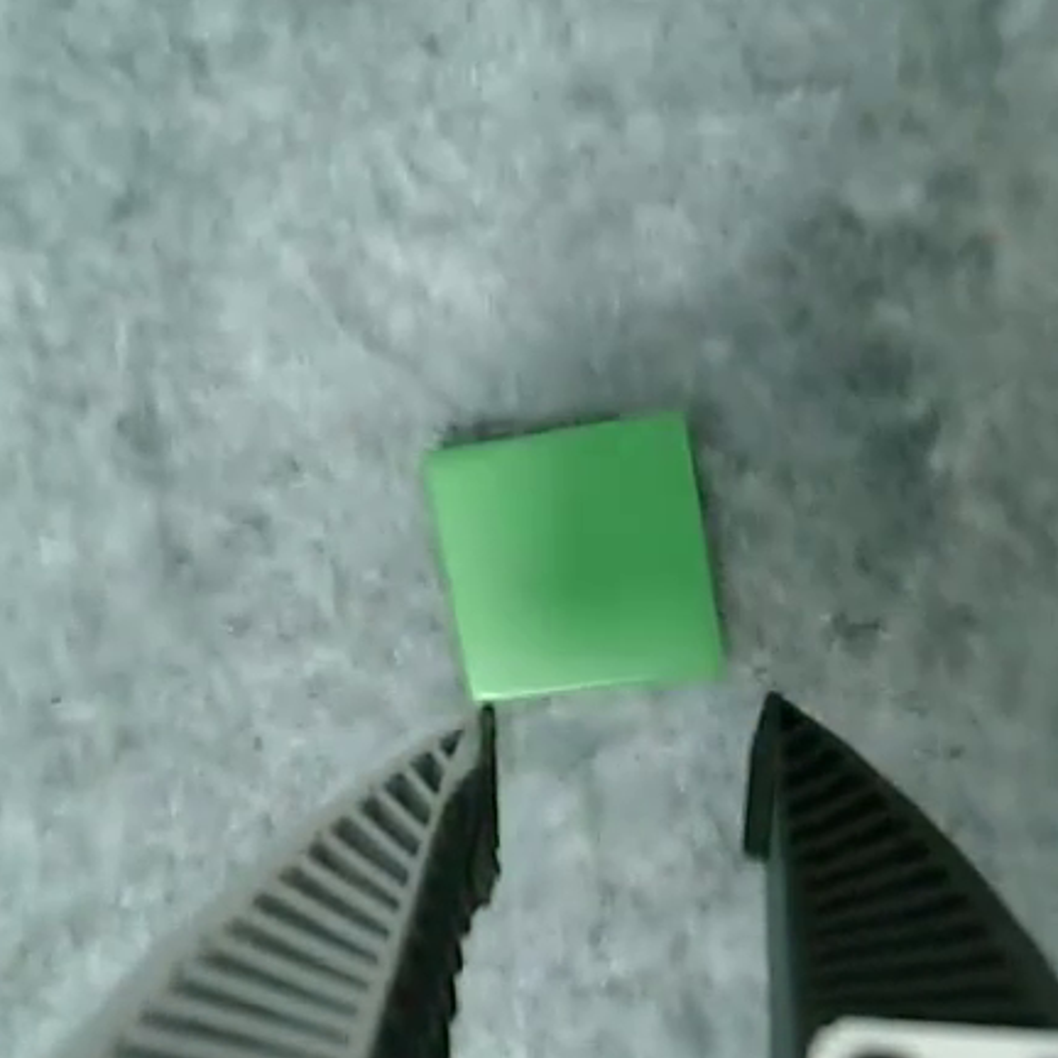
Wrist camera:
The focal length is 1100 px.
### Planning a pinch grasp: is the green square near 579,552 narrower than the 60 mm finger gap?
Yes.

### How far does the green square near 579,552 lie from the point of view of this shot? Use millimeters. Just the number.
144

